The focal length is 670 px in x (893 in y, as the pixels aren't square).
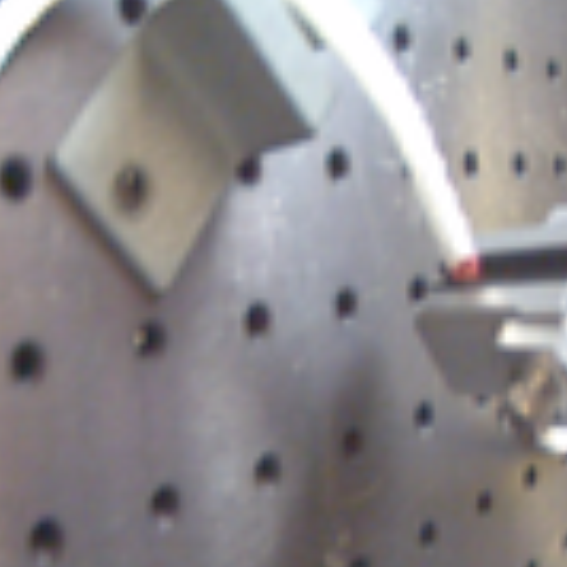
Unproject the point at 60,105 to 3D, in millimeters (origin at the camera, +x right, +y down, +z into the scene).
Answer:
(-40, -24, 115)

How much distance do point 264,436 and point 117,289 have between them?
4.0cm

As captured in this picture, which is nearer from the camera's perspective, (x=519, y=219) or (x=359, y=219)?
(x=359, y=219)

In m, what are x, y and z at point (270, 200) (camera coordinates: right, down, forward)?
(-0.003, -0.013, 0.142)

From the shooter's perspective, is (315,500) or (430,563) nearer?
(315,500)

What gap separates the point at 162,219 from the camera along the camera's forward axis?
12.4 centimetres

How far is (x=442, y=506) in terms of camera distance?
0.570ft

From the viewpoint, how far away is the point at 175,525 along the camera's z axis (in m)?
0.13

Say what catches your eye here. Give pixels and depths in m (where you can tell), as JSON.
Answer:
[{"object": "cable", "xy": [3, 28]}, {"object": "grey bracket", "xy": [194, 98], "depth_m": 0.128}]

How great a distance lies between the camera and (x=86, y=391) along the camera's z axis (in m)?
0.12

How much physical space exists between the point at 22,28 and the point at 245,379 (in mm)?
68

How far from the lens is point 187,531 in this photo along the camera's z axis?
13.0 cm

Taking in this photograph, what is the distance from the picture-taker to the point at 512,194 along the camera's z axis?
19.3cm

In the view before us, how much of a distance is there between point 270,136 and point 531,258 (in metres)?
0.05

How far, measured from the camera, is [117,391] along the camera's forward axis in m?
0.12

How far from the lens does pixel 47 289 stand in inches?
4.49

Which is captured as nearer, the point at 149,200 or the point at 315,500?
the point at 149,200

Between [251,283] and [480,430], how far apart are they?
0.08 m
